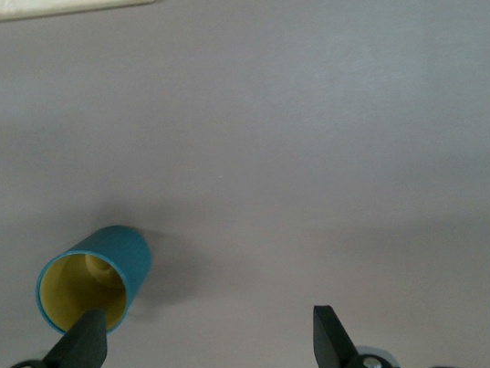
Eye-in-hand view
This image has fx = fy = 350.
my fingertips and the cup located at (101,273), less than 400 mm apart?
yep
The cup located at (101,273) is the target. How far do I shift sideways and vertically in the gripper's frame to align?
131 mm left, then 64 mm down
